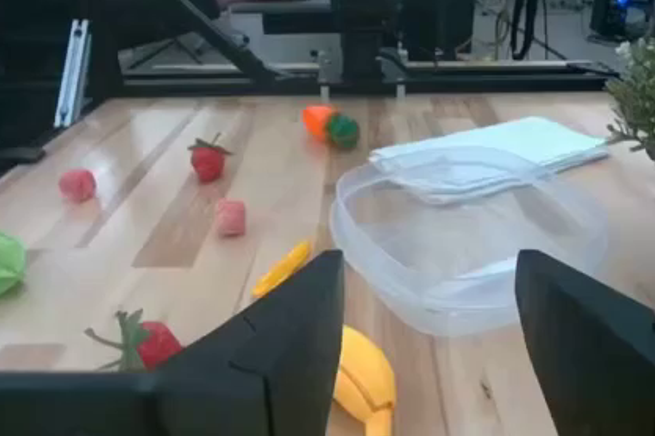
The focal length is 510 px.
### To stop the strawberry near (209, 154) from being pushed sideways into the banana near (366, 377), which side of the strawberry near (209, 154) should a stopper go on, right or left, as the camera sees it?
right

### Is `depth(the banana near (366, 377)) - depth(the strawberry near (209, 154))` positive or negative?
negative

### If the banana near (366, 377) were pushed directly away from the strawberry near (209, 154), would it move to the right or left in the image?
right

### With only the camera's flash as light, would the strawberry near (209, 154) receive more flash light than the banana near (366, 377)?
no

